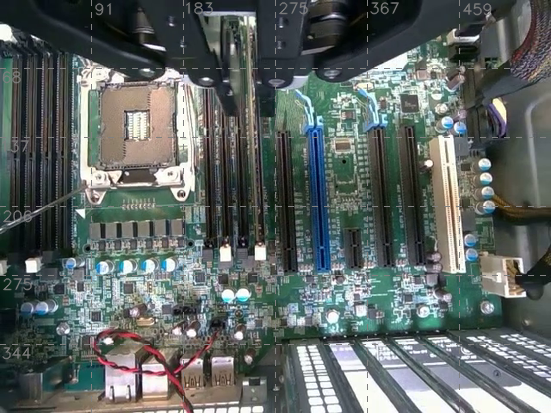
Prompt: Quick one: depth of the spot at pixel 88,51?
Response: 8.9 centimetres

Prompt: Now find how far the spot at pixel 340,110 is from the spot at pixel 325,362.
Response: 15.6 centimetres

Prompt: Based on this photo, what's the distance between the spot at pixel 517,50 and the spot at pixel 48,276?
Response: 28.8 centimetres

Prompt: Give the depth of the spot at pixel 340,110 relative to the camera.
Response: 22.8 centimetres

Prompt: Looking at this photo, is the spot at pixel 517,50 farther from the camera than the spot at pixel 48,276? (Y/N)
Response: N

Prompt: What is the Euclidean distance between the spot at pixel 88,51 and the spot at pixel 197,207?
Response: 13.9 centimetres

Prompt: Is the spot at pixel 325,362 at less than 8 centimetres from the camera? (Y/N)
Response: N

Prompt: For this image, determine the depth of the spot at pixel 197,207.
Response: 22.1 centimetres

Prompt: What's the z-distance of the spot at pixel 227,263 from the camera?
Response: 21.4 centimetres

